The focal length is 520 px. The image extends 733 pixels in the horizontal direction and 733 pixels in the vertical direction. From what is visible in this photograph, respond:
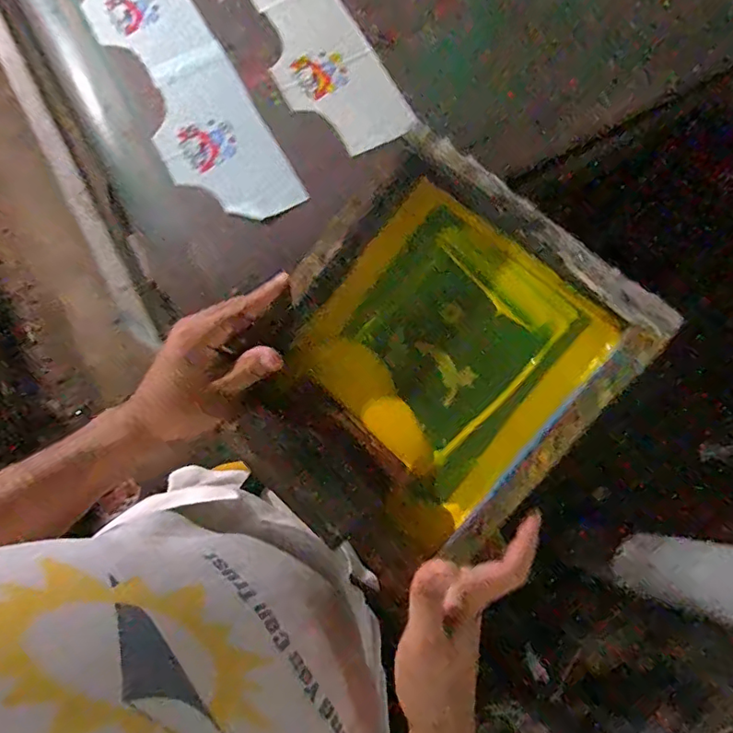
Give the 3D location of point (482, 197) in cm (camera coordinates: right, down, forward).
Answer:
(8.9, -13.1, 40.3)

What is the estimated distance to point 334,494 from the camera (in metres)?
0.428

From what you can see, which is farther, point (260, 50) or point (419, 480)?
point (260, 50)

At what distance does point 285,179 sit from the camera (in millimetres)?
737

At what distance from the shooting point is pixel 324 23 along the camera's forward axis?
790 millimetres

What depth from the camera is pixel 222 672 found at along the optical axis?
10.49 inches

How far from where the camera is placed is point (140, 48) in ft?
2.627

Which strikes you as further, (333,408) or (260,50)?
(260,50)

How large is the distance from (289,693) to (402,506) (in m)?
0.165

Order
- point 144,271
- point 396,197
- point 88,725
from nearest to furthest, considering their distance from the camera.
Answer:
point 88,725
point 396,197
point 144,271

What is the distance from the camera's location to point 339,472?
430 millimetres

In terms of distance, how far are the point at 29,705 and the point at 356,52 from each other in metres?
0.838

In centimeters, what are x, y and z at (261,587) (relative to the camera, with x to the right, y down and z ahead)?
(-6.9, 14.6, 34.6)

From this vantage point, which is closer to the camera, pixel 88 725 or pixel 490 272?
pixel 88 725

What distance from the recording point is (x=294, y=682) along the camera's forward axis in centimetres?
30.5

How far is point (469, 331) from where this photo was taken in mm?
431

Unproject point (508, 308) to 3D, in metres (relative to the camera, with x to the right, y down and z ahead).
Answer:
(0.115, -0.047, 0.420)

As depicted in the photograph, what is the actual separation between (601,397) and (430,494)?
0.499ft

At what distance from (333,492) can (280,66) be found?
2.242ft

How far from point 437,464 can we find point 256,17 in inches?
30.91

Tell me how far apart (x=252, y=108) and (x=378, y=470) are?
61.1 cm

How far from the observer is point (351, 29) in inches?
30.61

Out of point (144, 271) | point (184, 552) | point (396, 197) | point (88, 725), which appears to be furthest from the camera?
point (144, 271)
